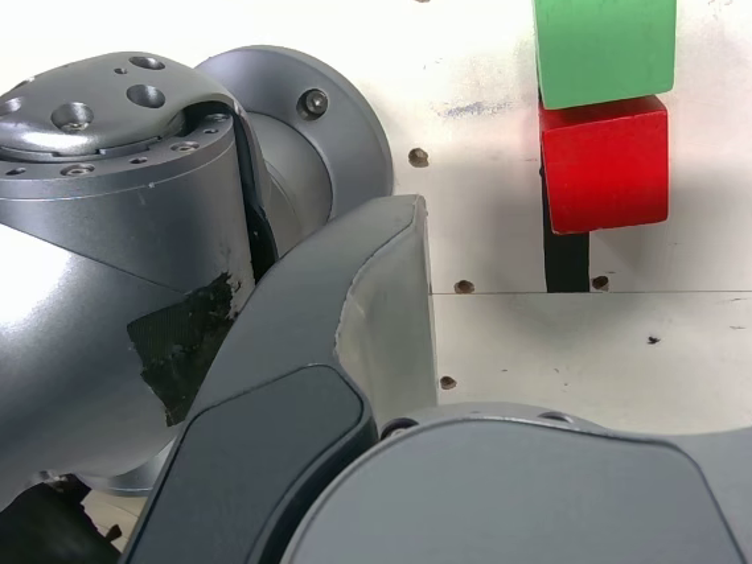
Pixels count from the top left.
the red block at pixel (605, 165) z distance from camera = 0.173 metres
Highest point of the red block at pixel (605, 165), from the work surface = 0.042 metres
